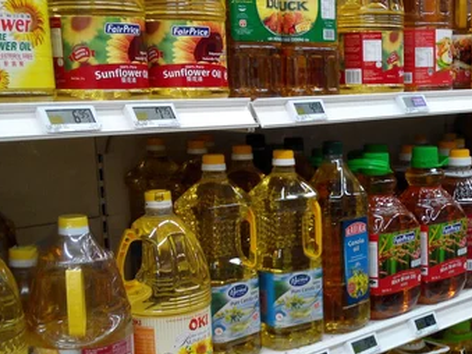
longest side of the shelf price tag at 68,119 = 8 centimetres
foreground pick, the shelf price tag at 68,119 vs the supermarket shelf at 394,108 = the shelf price tag
